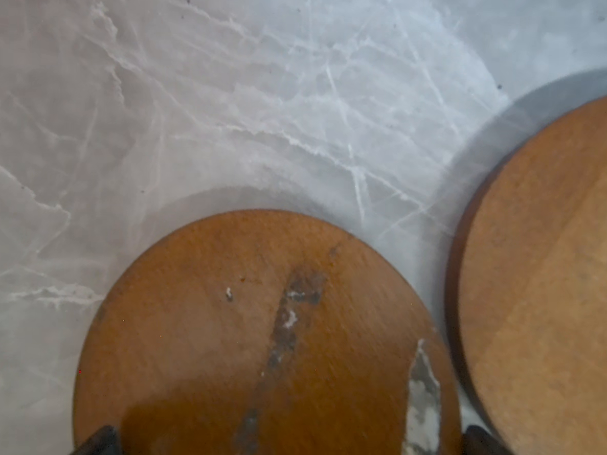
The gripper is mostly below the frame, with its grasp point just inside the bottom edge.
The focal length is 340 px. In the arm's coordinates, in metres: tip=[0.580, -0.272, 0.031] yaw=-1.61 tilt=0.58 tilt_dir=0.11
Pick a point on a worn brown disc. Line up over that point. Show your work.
Worn brown disc: at (267, 373)
Where the gripper would land: (288, 449)
Gap right in the image ≈ -0.007 m
Gap up in the image ≈ 0.019 m
Image right, in the arm's axes = (cos(yaw), sin(yaw)) = (cos(-1.61), sin(-1.61)) = (-0.039, -0.999)
Image up, in the arm's axes = (-sin(yaw), cos(yaw)) = (0.999, -0.039)
Move = gap right · image right + gap up · image up = -0.007 · (-0.039, -0.999) + 0.019 · (0.999, -0.039) = (0.019, 0.006) m
Target = tip + move = (0.580, -0.272) + (0.019, 0.006) = (0.599, -0.266) m
Length of the move = √(0.019² + 0.006²) = 0.01992 m
Lined up to begin with (within 0.02 m)? 0.01992 < 0.02, so yes
